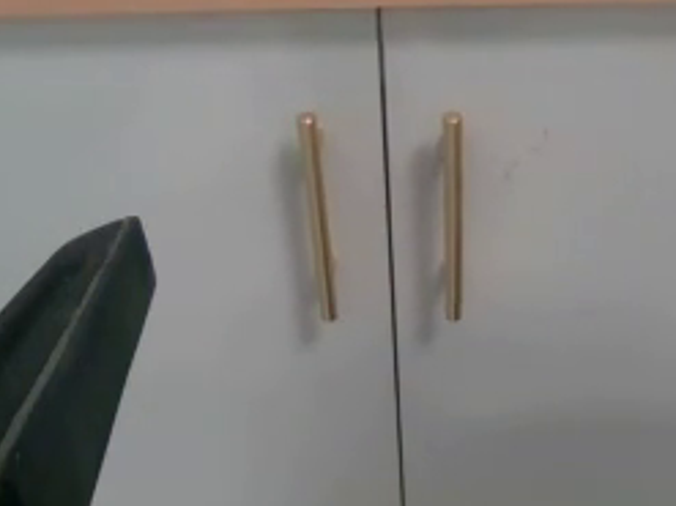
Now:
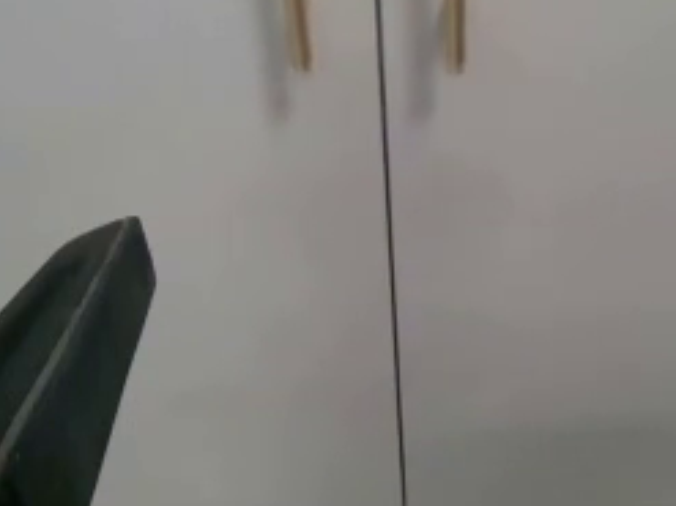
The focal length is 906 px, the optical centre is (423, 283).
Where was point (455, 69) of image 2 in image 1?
[454, 317]
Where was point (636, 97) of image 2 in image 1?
[606, 328]
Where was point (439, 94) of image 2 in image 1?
[441, 325]
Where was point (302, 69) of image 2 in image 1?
[329, 318]
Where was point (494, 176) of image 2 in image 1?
[487, 383]
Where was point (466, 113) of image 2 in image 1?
[464, 340]
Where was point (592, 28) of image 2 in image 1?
[568, 282]
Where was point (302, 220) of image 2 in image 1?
[325, 413]
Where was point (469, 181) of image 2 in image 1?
[466, 387]
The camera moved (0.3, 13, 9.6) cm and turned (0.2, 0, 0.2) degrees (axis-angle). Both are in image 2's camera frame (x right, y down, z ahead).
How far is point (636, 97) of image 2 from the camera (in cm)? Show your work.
Match in image 1: (606, 328)
Lens distortion: small
Without the rotation = (606, 328) rotated by (-0.2, 0, -0.2) degrees = (606, 331)
Disparity in y = 331 - 97 = 234 px
Pixels from centre = 331 - 283 = 48 px
Depth = (focal length × move down - pixels from centre × move ahead) / disparity = (906 × 13 - 48 × 9.6) / 234 = (11778 - 460.8) / 234 = 11317.2 / 234 = 48.4 cm
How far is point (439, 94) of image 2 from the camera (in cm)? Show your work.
Match in image 1: (441, 325)
Lens distortion: small
Without the rotation = (441, 325) rotated by (-0.2, 0, -0.2) degrees = (441, 328)
Disparity in y = 328 - 94 = 234 px
Pixels from centre = 328 - 283 = 45 px
Depth = (focal length × move down - pixels from centre × move ahead) / disparity = (906 × 13 - 45 × 9.6) / 234 = (11778 - 432) / 234 = 11346 / 234 = 48.5 cm
